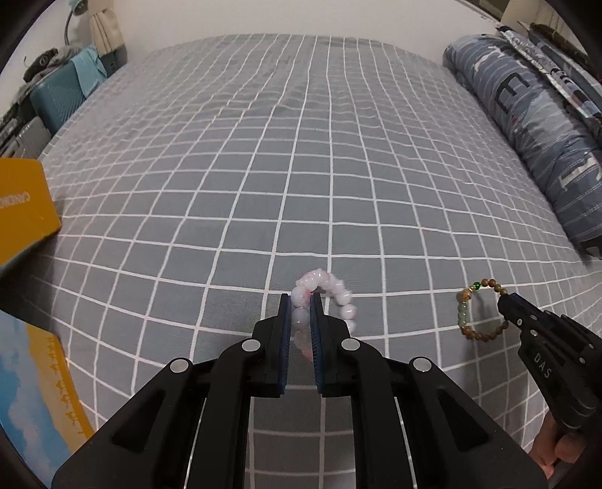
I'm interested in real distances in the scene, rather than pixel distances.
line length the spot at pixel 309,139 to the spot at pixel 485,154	41.3 centimetres
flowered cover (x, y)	not in view
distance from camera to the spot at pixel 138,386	12.6 centimetres
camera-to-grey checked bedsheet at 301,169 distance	26.9 centimetres
